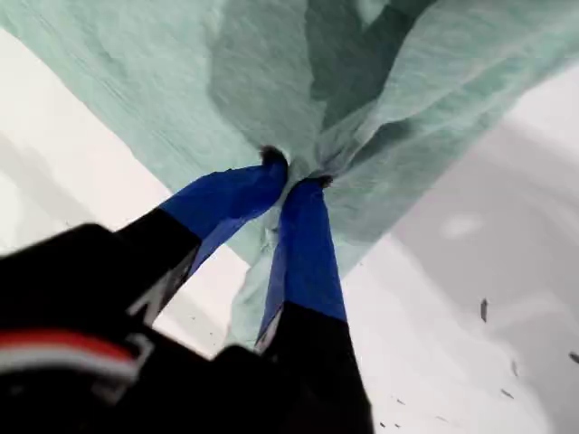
The range from the camera to the table @ (470,298) is 211 mm.
In the real scene, the table @ (470,298) and the point at (574,212) are separated by 63 mm, point to point.
The Euclidean distance from the point at (355,244) to the point at (415,122) measures 69 mm.
The distance separating the point at (525,410) and the point at (56,28) is roughly 314 mm.
